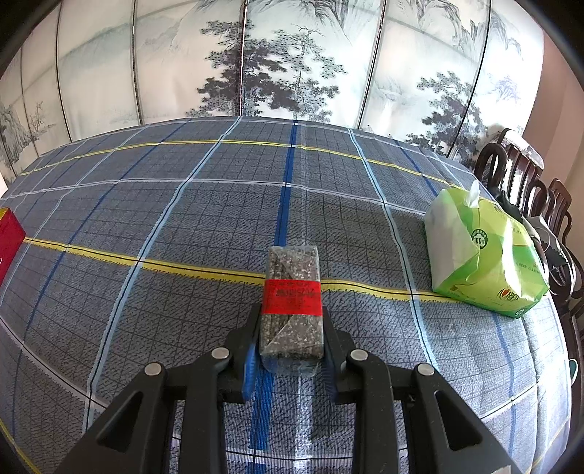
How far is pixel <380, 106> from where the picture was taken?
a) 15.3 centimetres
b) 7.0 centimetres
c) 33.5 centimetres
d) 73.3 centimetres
d

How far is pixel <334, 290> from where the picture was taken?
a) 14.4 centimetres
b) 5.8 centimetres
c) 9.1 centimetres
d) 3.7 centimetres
a

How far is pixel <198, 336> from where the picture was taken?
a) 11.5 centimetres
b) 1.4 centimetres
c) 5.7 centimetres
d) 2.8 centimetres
a

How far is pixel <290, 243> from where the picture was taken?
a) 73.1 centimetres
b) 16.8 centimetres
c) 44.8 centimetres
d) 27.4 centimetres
b

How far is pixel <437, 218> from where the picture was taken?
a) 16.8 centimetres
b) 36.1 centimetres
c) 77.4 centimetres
a

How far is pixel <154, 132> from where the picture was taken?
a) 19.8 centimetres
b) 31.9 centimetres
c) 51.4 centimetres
b

